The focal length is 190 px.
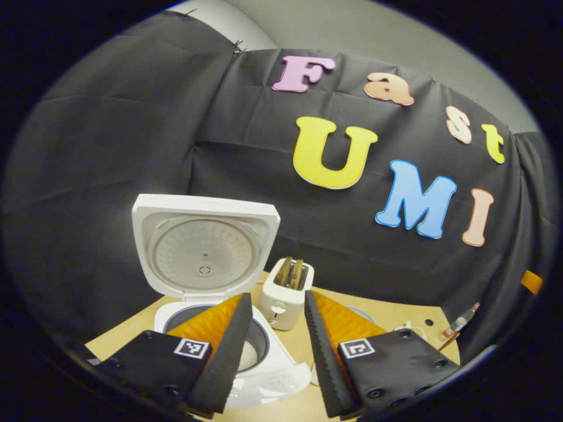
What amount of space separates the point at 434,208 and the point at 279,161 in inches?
30.51

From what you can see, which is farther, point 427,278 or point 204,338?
point 427,278

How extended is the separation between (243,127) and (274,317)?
3.030ft

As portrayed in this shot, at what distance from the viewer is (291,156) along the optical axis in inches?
31.60

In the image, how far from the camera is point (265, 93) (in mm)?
784

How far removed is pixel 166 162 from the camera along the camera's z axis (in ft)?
2.384

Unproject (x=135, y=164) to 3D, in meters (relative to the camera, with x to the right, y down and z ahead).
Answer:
(-0.607, -0.222, 0.582)

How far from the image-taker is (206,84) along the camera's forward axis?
74.1 centimetres

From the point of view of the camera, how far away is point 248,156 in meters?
0.842

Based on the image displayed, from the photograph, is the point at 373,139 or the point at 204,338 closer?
the point at 204,338

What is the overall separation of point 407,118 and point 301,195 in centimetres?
67.7

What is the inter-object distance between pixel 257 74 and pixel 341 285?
4.459ft

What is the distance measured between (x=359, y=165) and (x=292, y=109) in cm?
43.1

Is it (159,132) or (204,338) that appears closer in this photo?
(204,338)

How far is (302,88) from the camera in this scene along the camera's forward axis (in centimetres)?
73.6

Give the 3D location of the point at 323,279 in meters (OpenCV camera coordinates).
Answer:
(0.210, 0.387, 0.855)

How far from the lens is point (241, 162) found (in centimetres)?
85.1

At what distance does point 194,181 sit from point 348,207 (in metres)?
0.767

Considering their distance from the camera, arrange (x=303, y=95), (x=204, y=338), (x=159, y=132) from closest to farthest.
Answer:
(x=204, y=338), (x=159, y=132), (x=303, y=95)

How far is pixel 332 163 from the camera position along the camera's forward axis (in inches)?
30.49

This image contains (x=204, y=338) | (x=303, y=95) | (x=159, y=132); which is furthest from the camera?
(x=303, y=95)

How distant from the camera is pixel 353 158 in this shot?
2.401 feet

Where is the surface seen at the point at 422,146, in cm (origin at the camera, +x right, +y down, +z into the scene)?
(64.3, -33.8, 62.5)
